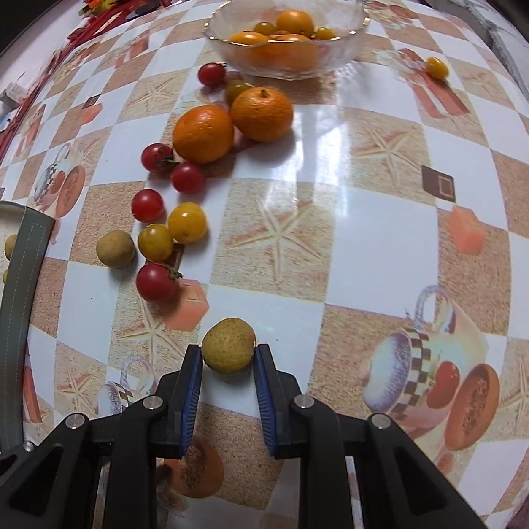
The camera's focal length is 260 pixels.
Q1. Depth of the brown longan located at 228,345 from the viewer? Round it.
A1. Depth: 11 centimeters.

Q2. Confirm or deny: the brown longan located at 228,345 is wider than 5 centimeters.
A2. no

